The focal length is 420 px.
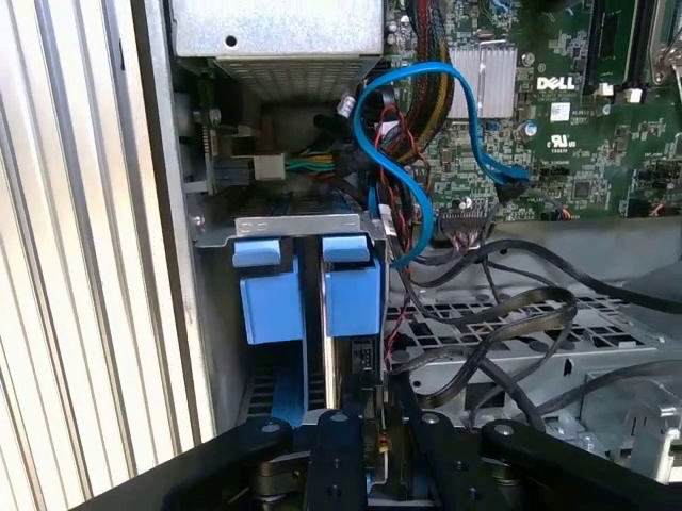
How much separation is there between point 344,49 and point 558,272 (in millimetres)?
265

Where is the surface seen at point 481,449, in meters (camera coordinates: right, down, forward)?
(0.032, 0.043, 0.096)

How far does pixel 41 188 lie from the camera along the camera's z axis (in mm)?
279

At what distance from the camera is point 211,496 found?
3.34 inches

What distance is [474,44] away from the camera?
0.862 ft

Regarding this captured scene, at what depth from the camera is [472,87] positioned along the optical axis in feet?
0.867

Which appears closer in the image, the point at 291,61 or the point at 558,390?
the point at 291,61

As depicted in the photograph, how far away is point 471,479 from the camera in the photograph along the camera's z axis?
78 mm

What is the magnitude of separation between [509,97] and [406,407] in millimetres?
228

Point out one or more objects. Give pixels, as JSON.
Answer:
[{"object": "blue data cable", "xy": [417, 191]}]

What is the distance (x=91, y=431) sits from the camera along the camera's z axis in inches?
12.89

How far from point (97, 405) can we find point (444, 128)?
1.073ft

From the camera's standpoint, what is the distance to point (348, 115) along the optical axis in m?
0.205

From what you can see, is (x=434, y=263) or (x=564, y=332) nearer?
(x=564, y=332)

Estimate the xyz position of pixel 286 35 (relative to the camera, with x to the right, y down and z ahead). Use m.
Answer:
(-0.016, -0.067, 0.124)

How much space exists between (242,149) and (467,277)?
199 mm

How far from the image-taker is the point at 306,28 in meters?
0.124

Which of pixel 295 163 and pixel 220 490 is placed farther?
pixel 295 163
